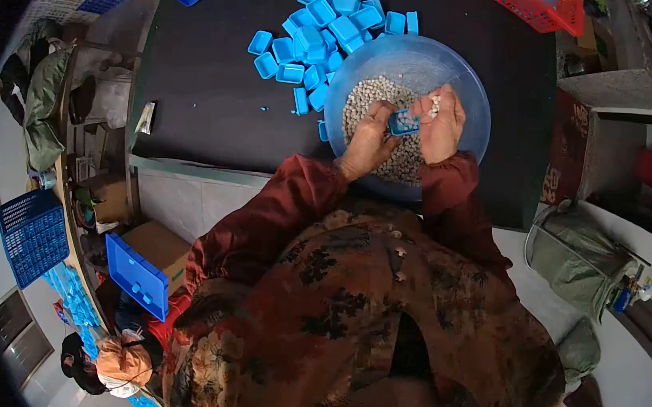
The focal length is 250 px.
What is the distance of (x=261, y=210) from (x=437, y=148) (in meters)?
0.247

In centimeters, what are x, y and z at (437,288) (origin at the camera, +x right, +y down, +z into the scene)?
(9.8, 7.7, 19.4)

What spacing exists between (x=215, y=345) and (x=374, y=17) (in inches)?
21.16

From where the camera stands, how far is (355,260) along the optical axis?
209 mm

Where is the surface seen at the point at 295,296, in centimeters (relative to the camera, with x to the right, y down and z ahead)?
(-2.5, 7.4, 18.3)

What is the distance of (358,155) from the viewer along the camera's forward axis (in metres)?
0.340

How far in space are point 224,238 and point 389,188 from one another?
305mm

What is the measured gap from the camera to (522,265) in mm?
1174

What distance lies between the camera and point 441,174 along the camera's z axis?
29.2cm

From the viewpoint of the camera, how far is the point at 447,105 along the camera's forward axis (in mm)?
275

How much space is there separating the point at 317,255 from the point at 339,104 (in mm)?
310

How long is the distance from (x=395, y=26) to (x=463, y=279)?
19.07 inches

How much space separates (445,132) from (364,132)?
0.112 meters

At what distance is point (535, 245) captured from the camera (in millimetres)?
1116

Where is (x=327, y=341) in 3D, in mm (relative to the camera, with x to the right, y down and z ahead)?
(-1, 96, 151)

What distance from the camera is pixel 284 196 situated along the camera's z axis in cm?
32.6

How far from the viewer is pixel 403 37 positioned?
362 mm

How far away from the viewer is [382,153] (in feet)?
1.144
